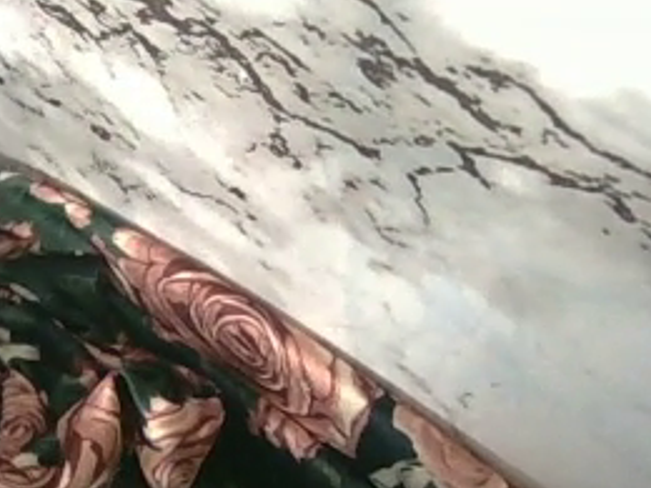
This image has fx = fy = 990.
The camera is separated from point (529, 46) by 8 centimetres.
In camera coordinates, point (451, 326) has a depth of 10 centimetres.
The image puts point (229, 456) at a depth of 13 centimetres.
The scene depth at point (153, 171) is 12 centimetres.
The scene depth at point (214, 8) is 10 centimetres.
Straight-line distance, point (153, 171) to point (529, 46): 5 centimetres.
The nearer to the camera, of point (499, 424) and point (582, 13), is point (582, 13).
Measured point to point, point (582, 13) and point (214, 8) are 4 centimetres apart.
